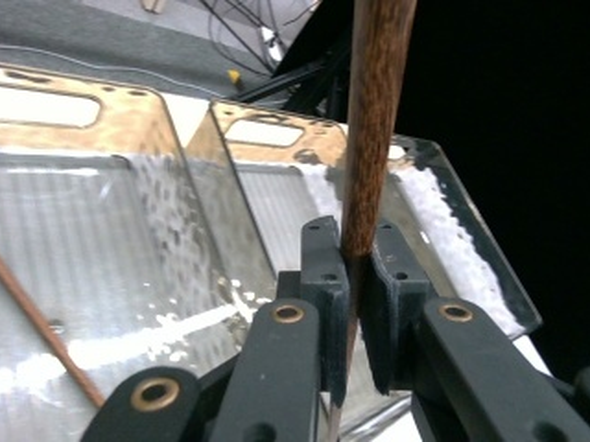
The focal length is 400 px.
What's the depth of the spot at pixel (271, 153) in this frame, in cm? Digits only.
41.4
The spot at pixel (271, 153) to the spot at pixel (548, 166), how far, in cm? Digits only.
95.4
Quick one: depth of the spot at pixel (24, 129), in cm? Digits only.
27.2
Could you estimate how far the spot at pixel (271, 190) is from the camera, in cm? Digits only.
40.9
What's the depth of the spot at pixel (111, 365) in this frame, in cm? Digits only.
24.6
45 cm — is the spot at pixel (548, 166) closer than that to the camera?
no
